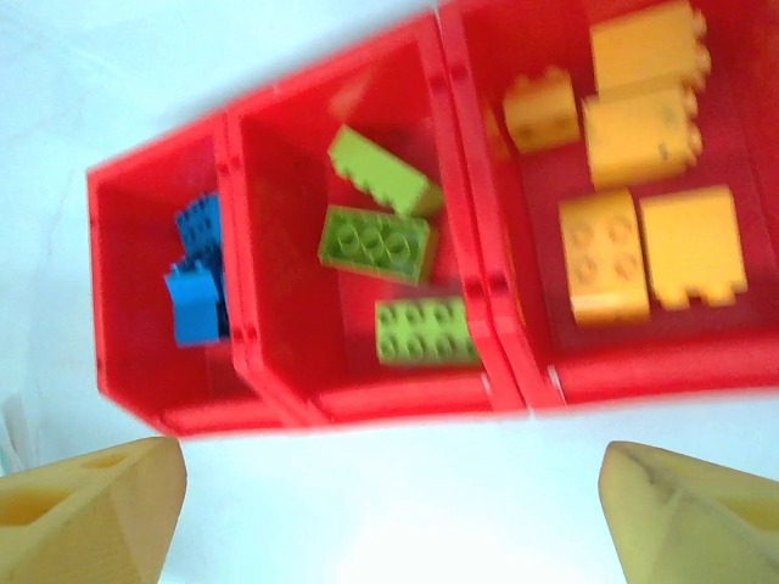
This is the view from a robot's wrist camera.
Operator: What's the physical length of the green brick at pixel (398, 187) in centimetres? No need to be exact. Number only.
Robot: 7
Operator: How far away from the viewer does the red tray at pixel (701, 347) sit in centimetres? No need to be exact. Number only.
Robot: 18
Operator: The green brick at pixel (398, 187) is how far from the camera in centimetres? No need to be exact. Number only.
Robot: 26
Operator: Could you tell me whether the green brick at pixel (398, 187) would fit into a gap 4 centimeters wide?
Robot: Yes
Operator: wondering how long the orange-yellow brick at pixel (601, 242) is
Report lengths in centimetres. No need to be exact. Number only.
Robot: 6
